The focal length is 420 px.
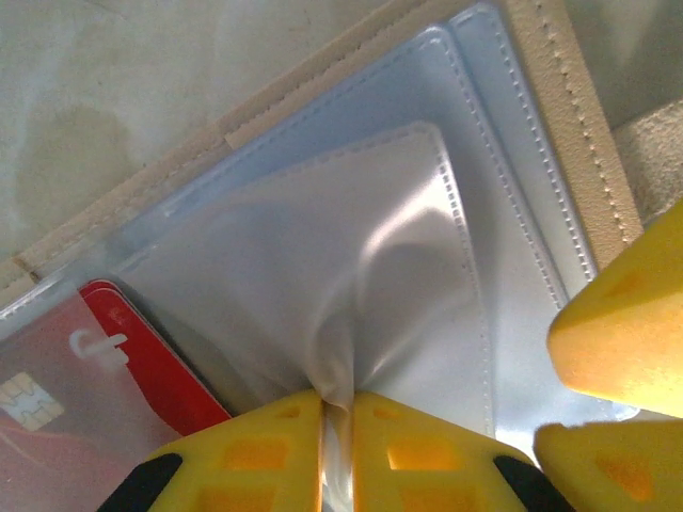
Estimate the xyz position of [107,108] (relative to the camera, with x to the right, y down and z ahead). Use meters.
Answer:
(-0.039, -0.026, 0.071)

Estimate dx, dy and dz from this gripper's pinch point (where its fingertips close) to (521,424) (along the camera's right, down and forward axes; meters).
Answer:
(0.042, 0.004, 0.002)

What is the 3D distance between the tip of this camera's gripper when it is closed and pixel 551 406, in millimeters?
49

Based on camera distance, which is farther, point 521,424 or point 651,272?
point 521,424

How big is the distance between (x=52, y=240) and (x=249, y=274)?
0.04 metres

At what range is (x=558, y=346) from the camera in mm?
69

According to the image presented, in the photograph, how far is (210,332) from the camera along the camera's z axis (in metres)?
0.08

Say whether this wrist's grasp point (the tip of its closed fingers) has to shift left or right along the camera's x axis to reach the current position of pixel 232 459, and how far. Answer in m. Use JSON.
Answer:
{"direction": "left", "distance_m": 0.018}

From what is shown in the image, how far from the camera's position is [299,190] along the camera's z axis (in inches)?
2.96

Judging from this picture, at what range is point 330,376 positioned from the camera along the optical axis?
8.4 cm

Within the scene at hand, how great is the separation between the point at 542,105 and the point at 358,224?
0.04 meters

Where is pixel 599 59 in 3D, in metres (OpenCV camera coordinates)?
(0.049, -0.037, 0.077)

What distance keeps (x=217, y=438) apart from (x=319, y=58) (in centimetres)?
6.7

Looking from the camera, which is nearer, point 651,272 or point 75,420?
point 651,272

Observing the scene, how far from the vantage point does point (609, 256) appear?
0.290ft

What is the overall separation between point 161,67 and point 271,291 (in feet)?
0.14

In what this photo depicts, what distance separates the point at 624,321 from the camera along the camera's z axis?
0.06 m

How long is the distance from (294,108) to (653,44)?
68 millimetres

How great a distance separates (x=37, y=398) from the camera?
0.264 feet

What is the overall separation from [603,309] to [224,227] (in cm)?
6.3

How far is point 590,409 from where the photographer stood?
9.8 centimetres

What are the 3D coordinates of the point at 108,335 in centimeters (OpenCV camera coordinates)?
(-4.2, 1.4, 7.7)

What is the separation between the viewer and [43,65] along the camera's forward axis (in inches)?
2.69
